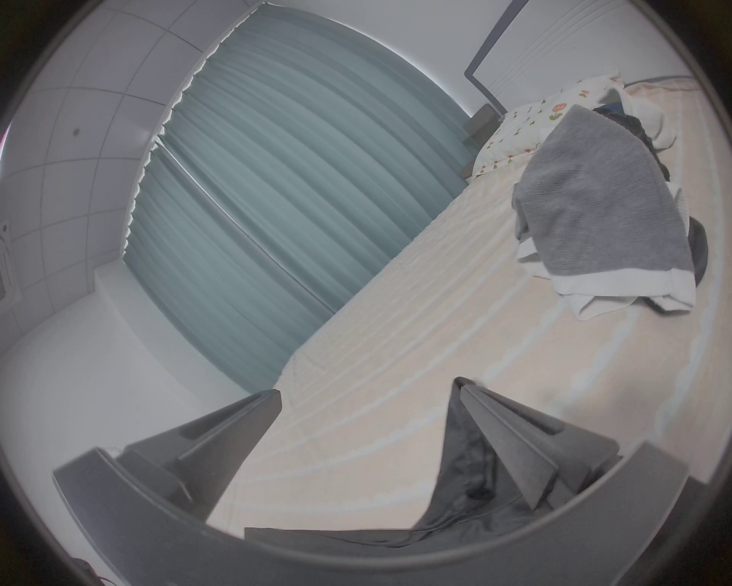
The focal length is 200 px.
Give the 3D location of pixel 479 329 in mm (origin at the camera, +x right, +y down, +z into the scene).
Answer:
(155, 49, 244)

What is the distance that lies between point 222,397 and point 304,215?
2.129 metres

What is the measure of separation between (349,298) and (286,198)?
2.837ft

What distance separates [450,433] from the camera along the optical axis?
0.165 metres

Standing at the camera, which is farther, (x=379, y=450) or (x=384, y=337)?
(x=384, y=337)

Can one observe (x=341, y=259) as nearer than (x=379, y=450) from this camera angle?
No

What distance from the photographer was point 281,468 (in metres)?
0.331

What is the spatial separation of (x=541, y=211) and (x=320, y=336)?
102.3 centimetres

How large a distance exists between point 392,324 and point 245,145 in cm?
162.6

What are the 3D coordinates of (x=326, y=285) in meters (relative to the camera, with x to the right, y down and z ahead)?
(-0.290, -0.059, 1.476)

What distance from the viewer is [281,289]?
1.504 metres

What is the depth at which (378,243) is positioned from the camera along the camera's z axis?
1336 mm

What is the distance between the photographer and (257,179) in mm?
1203

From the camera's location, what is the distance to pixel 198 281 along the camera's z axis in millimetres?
1535

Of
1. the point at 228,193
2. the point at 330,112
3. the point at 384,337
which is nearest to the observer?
the point at 384,337

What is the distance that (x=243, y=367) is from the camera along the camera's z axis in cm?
188.4

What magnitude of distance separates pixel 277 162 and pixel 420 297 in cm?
137.4

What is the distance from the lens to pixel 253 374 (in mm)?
1906

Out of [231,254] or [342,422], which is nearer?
[342,422]

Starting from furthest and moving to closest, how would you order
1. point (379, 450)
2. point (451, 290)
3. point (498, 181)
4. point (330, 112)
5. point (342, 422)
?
point (330, 112)
point (498, 181)
point (451, 290)
point (342, 422)
point (379, 450)

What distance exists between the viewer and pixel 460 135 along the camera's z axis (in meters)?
1.046

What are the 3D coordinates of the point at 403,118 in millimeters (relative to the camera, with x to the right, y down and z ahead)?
(254, -1146, 1024)

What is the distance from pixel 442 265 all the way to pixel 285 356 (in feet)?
5.751
